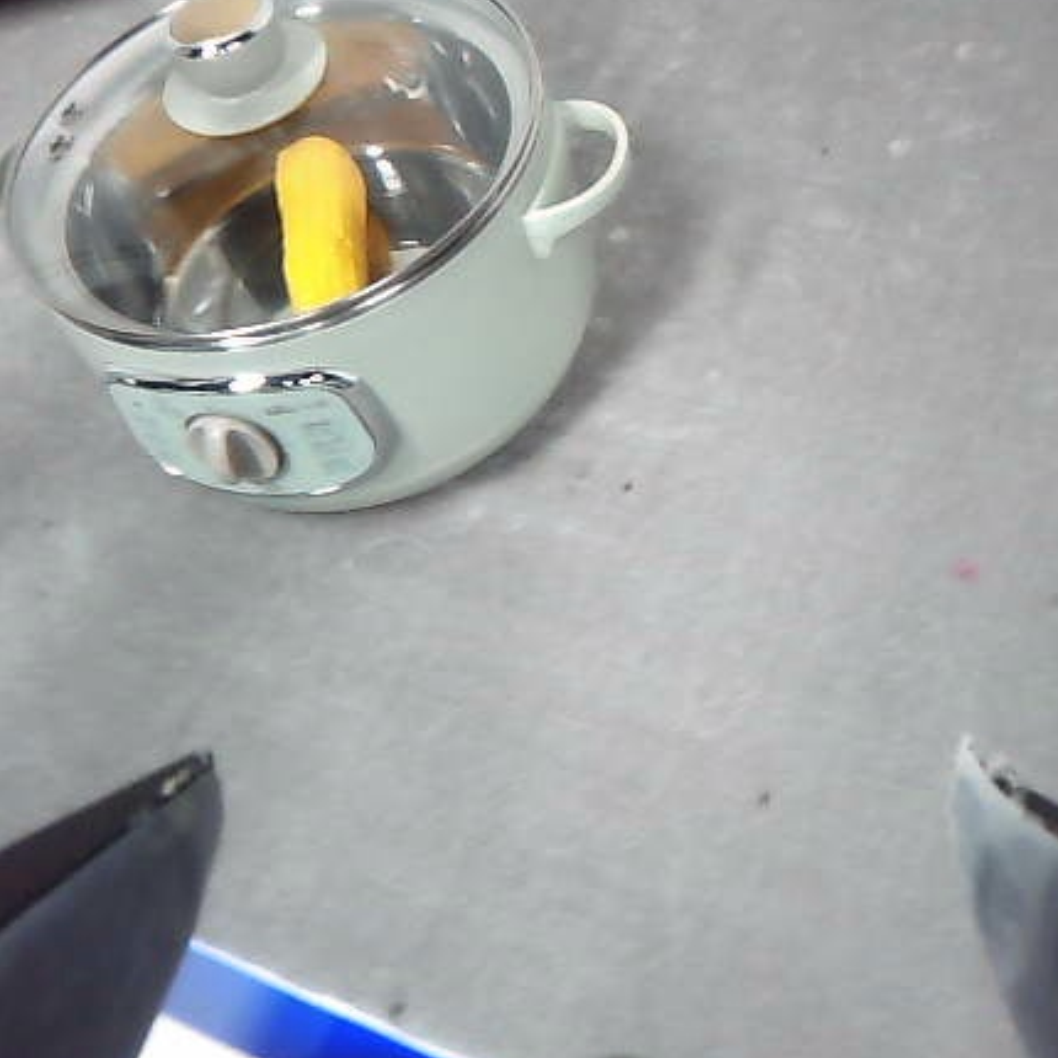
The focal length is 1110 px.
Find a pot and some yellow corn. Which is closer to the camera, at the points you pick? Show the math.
Pot: at (417, 353), depth ≈ 45.9 cm
Yellow corn: at (321, 217), depth ≈ 53.4 cm
Comparison: 45.9 < 53.4
Closer to the camera: pot
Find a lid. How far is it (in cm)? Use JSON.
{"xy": [417, 131], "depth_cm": 57.3}
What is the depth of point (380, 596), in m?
0.518
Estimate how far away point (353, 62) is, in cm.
55.1
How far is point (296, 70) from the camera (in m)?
0.454
